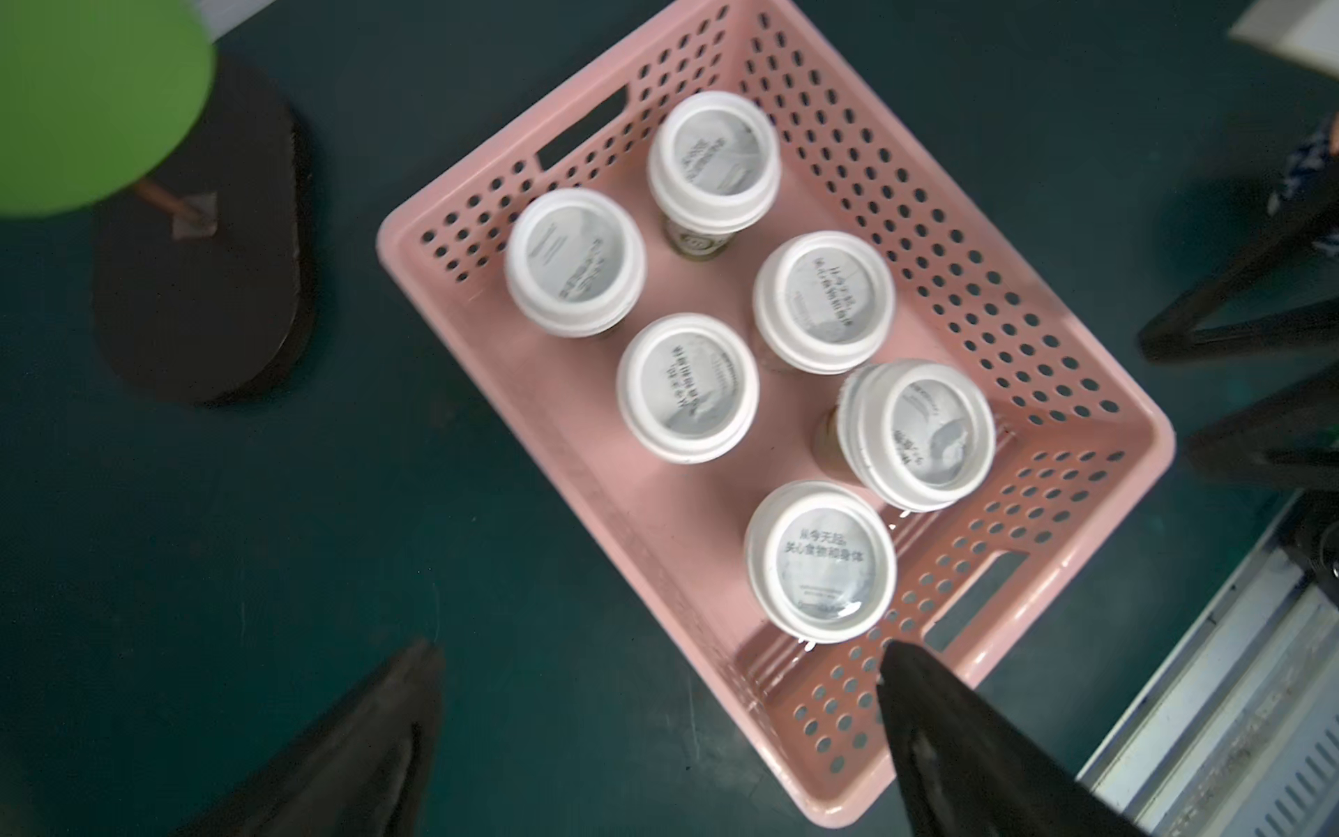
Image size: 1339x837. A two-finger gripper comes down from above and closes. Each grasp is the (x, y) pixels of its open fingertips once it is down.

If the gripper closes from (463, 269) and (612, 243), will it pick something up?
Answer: No

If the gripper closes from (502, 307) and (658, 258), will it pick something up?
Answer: Yes

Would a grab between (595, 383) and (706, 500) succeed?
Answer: No

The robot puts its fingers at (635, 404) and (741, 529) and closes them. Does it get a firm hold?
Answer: No

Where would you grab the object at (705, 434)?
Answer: [[612, 352], [754, 440]]

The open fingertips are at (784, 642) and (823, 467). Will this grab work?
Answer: Yes

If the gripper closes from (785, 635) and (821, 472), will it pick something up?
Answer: Yes

